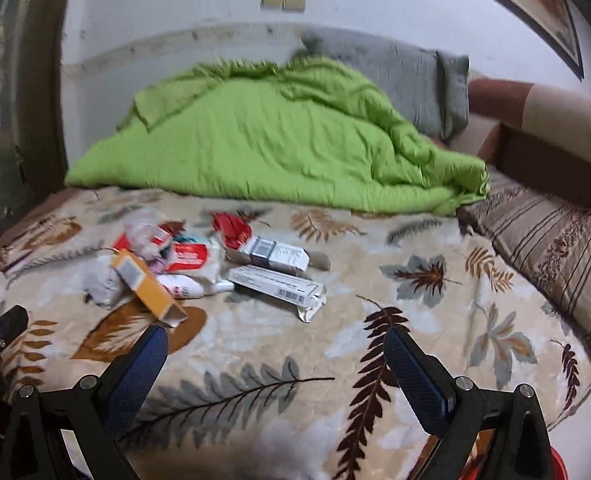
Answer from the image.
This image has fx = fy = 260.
Can you tell if the barcode at column 262, row 250 is closer to the camera than the crumpled red wrapper at column 230, row 226? True or false? -> True.
Order point column 310, row 192 and point column 140, row 329 by distance to the camera: which is closest? -> Point column 140, row 329.
In terms of depth, which comes first from the camera: point column 413, row 431 or point column 411, row 104? -> Point column 413, row 431.
How far into the scene is point column 479, row 232, counting from the camera? -> 53.7 cm.
